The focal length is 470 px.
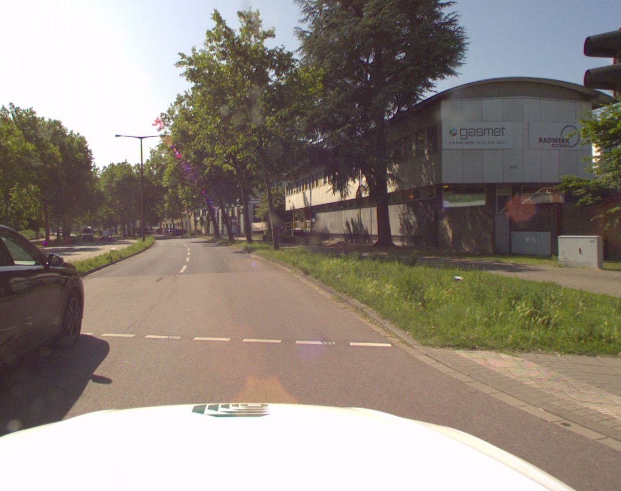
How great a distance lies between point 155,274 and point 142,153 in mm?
34582

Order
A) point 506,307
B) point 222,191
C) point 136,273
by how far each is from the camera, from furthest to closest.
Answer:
point 222,191 > point 136,273 > point 506,307

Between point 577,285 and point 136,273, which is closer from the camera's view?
point 577,285

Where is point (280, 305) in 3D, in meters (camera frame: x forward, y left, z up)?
(8.82, 0.63, -1.10)

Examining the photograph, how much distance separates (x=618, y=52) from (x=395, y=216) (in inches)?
1219

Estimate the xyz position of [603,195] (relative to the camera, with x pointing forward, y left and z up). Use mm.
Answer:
(18400, -9887, 1737)

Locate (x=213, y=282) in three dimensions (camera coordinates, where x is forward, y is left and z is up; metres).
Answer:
(12.52, 2.71, -1.00)

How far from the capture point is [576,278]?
13.9 meters

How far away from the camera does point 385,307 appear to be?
7.79 metres

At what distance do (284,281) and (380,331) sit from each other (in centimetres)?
591

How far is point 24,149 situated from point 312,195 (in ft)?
101

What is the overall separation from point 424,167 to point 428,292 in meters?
21.9

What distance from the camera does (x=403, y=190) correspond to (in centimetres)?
3333

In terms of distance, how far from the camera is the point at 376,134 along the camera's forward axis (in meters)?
30.1

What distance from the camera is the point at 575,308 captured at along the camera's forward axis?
296 inches

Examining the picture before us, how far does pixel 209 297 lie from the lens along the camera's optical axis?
32.4ft

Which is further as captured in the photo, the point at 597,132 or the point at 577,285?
the point at 597,132

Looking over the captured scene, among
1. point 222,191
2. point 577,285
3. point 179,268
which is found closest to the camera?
point 577,285

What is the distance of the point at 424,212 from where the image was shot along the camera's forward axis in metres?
31.1

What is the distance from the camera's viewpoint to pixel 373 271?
12.7m

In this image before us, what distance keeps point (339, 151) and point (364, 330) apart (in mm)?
20440

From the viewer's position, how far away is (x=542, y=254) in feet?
77.9

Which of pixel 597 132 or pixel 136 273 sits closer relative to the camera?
pixel 136 273
